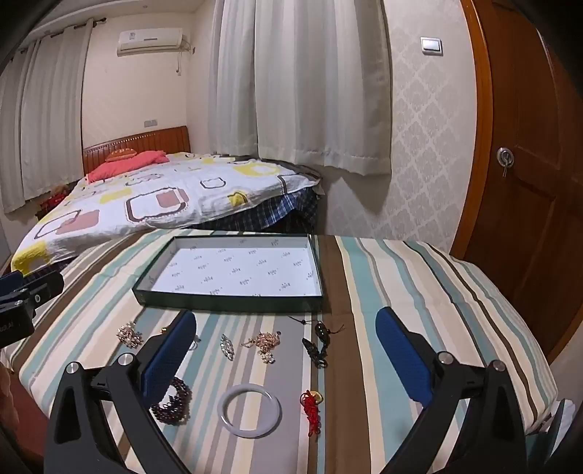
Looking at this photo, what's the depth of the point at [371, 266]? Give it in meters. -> 0.450 meters
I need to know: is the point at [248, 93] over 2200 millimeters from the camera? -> nope
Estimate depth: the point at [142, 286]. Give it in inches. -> 14.1 inches
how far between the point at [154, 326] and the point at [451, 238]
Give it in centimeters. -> 97.2 centimeters
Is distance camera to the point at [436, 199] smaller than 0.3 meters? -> nope
